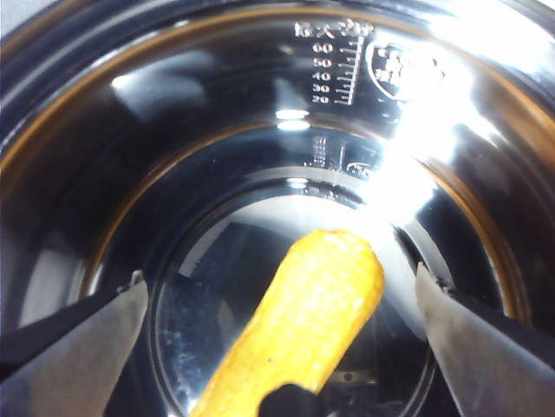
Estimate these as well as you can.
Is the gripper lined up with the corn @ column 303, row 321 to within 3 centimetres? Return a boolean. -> true
